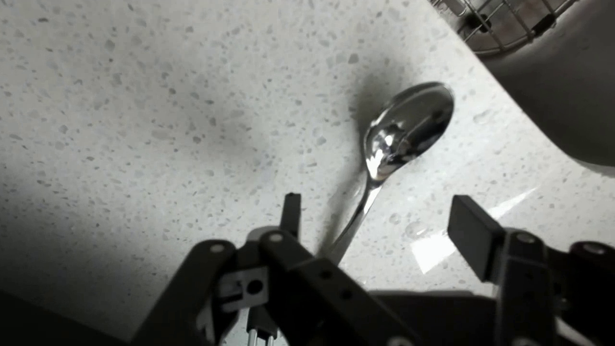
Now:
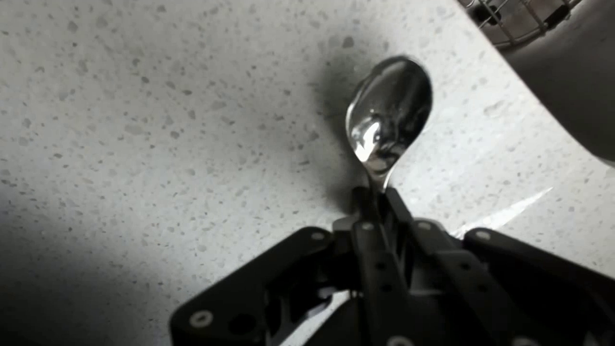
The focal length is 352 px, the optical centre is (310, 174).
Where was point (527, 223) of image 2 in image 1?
[512, 219]
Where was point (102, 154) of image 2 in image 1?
[130, 156]
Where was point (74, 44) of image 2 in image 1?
[110, 60]
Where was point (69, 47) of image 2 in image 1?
[106, 62]
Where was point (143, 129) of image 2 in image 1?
[168, 135]
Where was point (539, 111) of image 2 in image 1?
[522, 118]
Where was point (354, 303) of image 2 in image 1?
on the gripper
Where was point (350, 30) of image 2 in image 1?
[355, 48]
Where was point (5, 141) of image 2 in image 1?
[43, 145]
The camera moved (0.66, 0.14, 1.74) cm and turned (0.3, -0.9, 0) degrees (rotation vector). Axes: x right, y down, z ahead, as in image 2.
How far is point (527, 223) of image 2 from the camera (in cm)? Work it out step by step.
In image 1: (512, 219)
Lens distortion: small
Without the rotation = (512, 219) rotated by (-0.3, 0.9, 0) degrees = (520, 221)
Disparity in x = 520 − 527 = -7 px, too small to triangulate
Depth by eye ≈ 18.2 cm
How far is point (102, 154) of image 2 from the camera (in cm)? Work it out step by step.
In image 1: (130, 156)
Lens distortion: small
Without the rotation = (130, 156) rotated by (-0.3, 0.9, 0) degrees = (137, 158)
Disparity in x = 137 − 102 = 35 px
Pixels from centre = 137 − 310 = -173 px
Depth = (focal length × move right − pixels from centre × move ahead) / disparity = (352 × 0.66 − (-173) × 1.74) / 35 = (232.32 − (-301.02)) / 35 = 533.34 / 35 = 15.2 cm
